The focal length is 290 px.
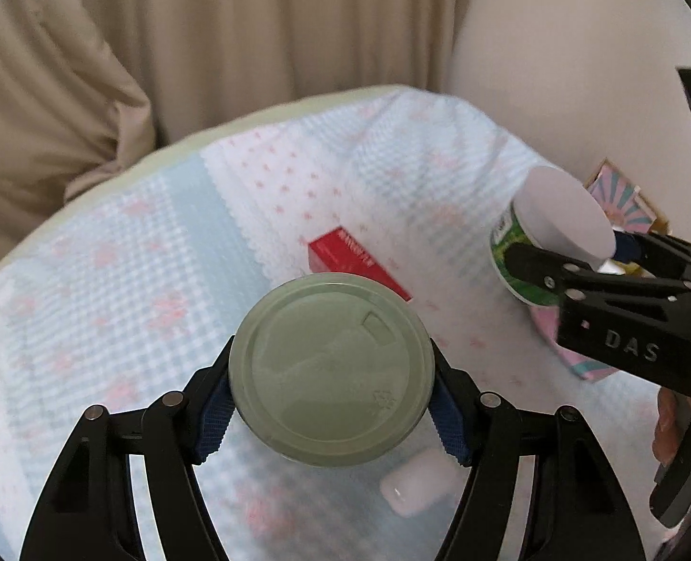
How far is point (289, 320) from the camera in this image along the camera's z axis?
93mm

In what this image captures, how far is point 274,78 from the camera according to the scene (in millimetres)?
539

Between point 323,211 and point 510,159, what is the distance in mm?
353

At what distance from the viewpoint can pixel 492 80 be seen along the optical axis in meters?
0.615

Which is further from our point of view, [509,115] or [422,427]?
[509,115]

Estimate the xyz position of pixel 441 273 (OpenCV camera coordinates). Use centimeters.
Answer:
(10.1, -0.7, 29.8)

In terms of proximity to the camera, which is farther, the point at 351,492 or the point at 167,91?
the point at 167,91

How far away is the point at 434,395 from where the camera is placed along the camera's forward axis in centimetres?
9.1

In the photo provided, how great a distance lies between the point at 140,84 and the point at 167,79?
0.058 metres

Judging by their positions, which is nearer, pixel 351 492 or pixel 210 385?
pixel 210 385

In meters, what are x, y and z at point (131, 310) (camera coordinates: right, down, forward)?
(-0.229, 0.034, 0.256)

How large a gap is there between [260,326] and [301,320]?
13 mm

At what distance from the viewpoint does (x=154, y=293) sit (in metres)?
0.269

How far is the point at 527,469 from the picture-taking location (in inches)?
7.16

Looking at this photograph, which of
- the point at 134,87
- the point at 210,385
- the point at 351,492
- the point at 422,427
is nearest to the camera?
the point at 210,385

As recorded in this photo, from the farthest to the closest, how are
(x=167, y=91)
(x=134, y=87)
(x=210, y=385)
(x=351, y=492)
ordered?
(x=167, y=91), (x=134, y=87), (x=351, y=492), (x=210, y=385)

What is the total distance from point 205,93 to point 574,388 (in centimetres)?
78.1

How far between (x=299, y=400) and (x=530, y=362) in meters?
0.257

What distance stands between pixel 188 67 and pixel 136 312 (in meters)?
0.490

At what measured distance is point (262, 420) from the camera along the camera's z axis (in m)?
0.080

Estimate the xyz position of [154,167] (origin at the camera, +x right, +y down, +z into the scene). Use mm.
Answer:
(-326, -193, 400)

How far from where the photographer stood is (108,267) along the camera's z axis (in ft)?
0.932

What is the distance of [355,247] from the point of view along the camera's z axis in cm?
26.5
